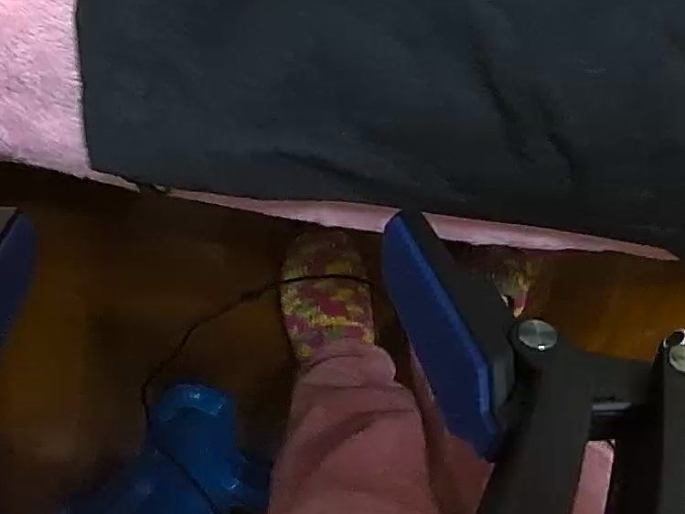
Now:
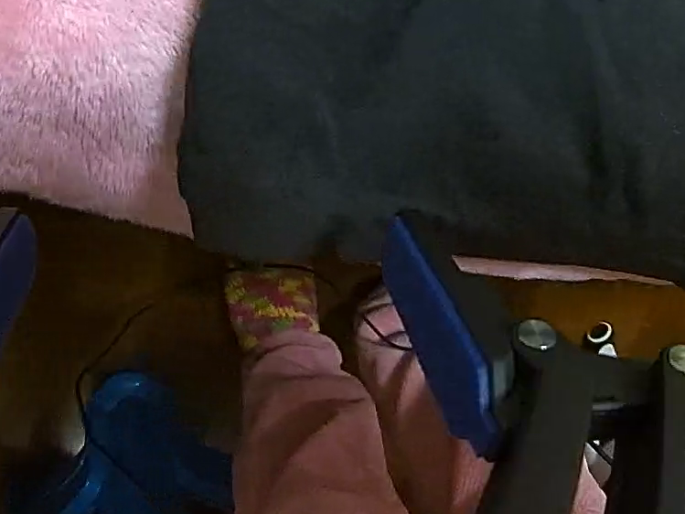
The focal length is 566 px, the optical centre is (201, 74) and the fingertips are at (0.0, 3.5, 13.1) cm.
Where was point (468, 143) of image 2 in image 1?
[338, 86]
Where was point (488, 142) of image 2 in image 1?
[362, 85]
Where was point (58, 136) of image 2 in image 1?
[12, 97]
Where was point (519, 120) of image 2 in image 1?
[393, 63]
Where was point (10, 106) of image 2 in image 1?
out of view
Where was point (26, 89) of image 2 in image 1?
out of view
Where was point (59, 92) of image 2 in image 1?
[2, 59]
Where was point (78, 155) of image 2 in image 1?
[30, 113]
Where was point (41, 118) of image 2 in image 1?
out of view
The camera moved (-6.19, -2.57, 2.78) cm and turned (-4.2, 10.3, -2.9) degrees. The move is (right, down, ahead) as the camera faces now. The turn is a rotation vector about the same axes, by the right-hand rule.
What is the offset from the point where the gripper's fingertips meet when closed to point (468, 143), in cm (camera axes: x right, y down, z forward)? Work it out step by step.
In image 1: (338, 86)
Lens distortion: too large to triangulate
Depth by eye ≈ 13.9 cm
Right of the camera ≈ 7.2 cm
Down from the camera ≈ 1.8 cm
Offset = (right, down, depth) - fingertips = (7.2, 1.8, 13.9) - (0.0, 3.5, 13.1) = (7.2, -1.7, 0.8) cm
Between the fingers? no
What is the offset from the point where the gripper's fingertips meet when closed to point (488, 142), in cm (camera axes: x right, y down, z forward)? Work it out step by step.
In image 1: (362, 85)
Lens distortion: too large to triangulate
Depth by eye ≈ 13.9 cm
Right of the camera ≈ 7.8 cm
Down from the camera ≈ 1.8 cm
Offset = (right, down, depth) - fingertips = (7.8, 1.8, 13.9) - (0.0, 3.5, 13.1) = (7.8, -1.7, 0.8) cm
Between the fingers? no
